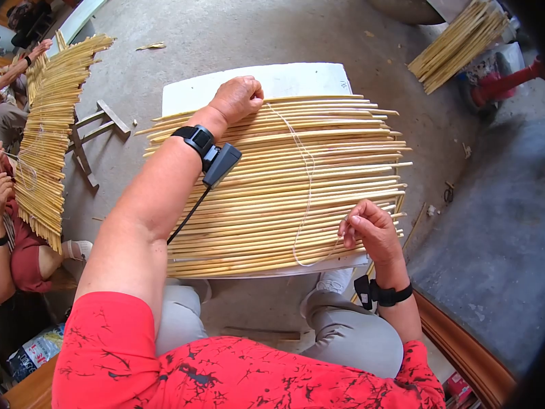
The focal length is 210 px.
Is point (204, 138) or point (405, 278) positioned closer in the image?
point (204, 138)

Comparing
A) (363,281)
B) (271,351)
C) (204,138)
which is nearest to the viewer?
(271,351)

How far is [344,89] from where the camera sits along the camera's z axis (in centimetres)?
36.8

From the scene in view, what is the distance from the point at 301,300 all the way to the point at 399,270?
0.43 metres

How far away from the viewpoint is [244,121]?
1.221 ft

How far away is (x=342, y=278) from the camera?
23.39 inches

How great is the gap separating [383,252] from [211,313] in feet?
2.03

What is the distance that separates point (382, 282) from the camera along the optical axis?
314 mm

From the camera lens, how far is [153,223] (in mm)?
204

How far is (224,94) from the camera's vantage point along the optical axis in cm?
29.1

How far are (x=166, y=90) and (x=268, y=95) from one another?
22.7 centimetres

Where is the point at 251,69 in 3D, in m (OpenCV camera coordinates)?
(-0.038, -0.280, 0.369)

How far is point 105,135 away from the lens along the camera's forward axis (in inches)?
23.73

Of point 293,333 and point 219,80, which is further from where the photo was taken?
point 293,333

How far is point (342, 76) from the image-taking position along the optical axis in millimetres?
367

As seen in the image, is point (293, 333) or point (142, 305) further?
point (293, 333)

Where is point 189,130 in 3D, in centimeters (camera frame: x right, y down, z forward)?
(-11.2, -10.1, 25.7)

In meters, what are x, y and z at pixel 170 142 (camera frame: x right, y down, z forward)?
(-0.132, -0.081, 0.241)

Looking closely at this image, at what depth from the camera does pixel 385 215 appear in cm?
29.9

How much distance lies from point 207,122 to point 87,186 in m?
0.71

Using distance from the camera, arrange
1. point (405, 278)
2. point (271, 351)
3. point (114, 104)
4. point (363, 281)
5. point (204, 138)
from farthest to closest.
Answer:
point (114, 104)
point (363, 281)
point (405, 278)
point (204, 138)
point (271, 351)

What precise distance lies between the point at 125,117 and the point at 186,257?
0.62m

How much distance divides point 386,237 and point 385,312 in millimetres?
146
